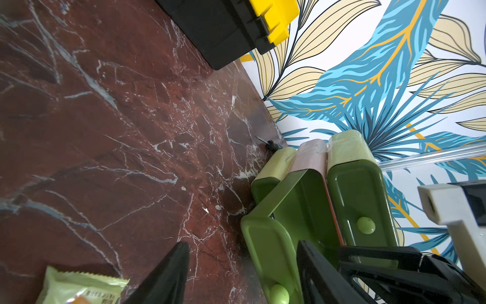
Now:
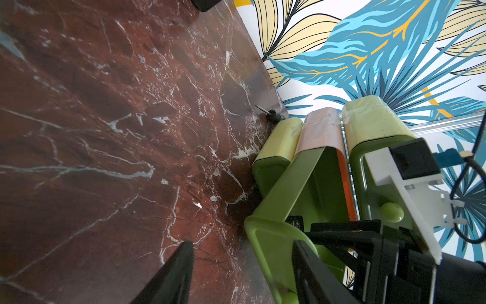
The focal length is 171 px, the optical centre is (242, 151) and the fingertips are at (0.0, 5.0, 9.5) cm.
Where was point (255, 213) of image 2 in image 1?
[248, 214]
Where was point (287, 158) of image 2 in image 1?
[279, 178]
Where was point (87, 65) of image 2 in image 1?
[144, 110]
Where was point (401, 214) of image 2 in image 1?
[373, 226]
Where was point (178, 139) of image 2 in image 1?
[194, 159]
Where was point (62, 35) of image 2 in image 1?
[134, 94]
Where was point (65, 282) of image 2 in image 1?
[123, 241]
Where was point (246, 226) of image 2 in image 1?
[242, 225]
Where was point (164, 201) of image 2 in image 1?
[183, 202]
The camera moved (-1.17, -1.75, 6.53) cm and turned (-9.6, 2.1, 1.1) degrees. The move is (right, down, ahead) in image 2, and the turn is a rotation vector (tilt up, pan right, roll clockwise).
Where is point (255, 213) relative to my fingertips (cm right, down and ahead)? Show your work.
Same point in image 1: (248, 214)
Lens distortion: small
Corrected for the turn = (248, 214) rotated by (9.6, -2.1, -1.1) degrees = (242, 183)
Shift in y = 183 - 213 = -30 px
Pixels from centre = 183 - 151 = 32 px
Depth = (focal length · move down - pixels from centre · move ahead) / shift = (171 · (-1.75) - 32 · 6.53) / (-30) = (-299.25 - 208.96) / (-30) = -508.21 / (-30) = 16.9 cm
Right of the camera ≈ 1.3 cm
Down from the camera ≈ 5.8 cm
From the fingertips = (right, down, depth) - fingertips = (1.3, 5.8, 16.9) - (0.0, 5.0, 9.5) = (1.3, 0.8, 7.4) cm
Would the fingertips close on that exact spot? no
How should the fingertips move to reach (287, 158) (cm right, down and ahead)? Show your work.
Same point in image 1: (279, 178)
Lens distortion: small
Corrected for the turn = (279, 178) rotated by (9.6, -2.1, -1.1) degrees = (272, 148)
Shift in x = 272 - 287 = -15 px
Pixels from centre = 272 - 242 = 30 px
Depth = (focal length · move right - pixels from centre · move ahead) / shift = (171 · (-1.17) - 30 · 6.53) / (-15) = (-200.07 - 195.9) / (-15) = -395.97 / (-15) = 26.4 cm
Right of the camera = (x - centre x) · depth / focal length = (287 - 242) · 26.4 / 171 = 6.9 cm
Down from the camera = (y - centre y) · depth / focal length = (158 - 151) · 26.4 / 171 = 1.1 cm
From the fingertips = (right, down, depth) - fingertips = (6.9, 1.1, 26.4) - (0.0, 5.0, 9.5) = (6.9, -3.9, 16.9) cm
Would the fingertips close on that exact spot? no
